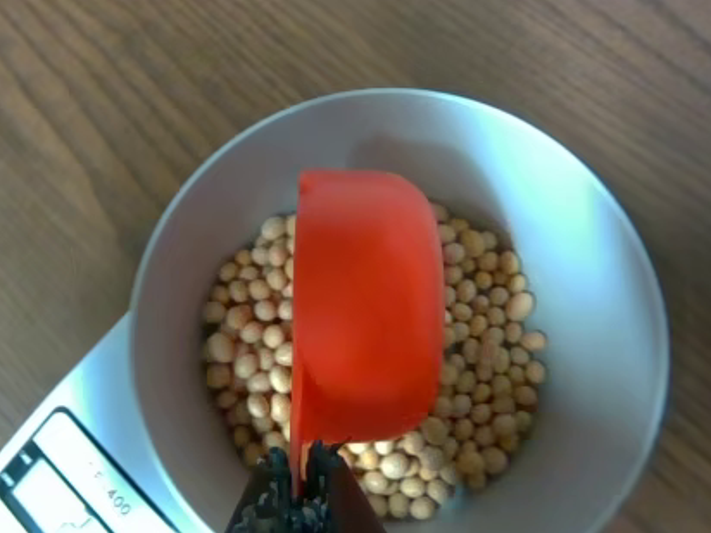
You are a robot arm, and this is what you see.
Let's figure out how wide the scoop is. (Unit: cm)

2.9 cm

How far away does the bowl sit from the point where this was shot in cm?

14.2 cm

Please tell me the depth of the scoop as seen from the camera. (Unit: cm)

10.7 cm

